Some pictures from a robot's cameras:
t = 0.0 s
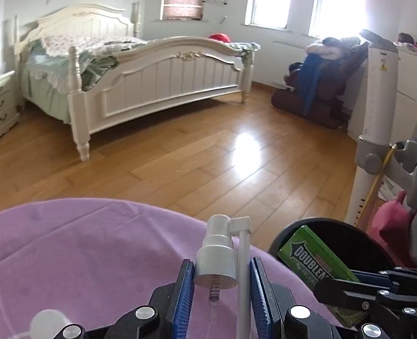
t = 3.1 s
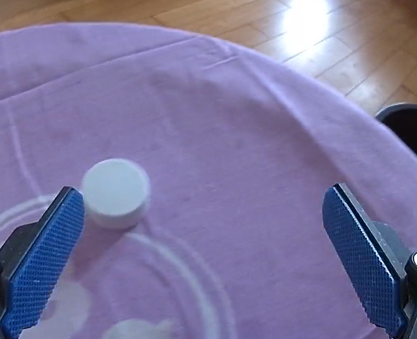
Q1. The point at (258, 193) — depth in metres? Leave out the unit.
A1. 0.198

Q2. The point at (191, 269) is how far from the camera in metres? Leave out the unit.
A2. 0.170

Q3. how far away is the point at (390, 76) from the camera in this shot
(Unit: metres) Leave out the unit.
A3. 1.204

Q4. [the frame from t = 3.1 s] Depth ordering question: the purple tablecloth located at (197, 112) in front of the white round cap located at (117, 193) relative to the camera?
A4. No

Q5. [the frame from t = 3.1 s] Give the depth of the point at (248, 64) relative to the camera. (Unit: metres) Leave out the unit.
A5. 0.253

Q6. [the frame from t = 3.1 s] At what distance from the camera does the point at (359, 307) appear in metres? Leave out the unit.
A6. 0.164

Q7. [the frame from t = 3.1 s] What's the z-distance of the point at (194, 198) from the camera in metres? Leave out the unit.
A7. 0.193

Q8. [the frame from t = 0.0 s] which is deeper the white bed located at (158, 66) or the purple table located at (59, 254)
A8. white bed

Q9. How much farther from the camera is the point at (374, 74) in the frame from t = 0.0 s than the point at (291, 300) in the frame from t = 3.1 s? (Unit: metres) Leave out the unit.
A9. 0.262

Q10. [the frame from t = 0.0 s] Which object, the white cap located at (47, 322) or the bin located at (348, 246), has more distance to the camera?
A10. bin

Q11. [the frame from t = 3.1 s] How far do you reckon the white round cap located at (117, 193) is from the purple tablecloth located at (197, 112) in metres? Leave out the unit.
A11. 0.084

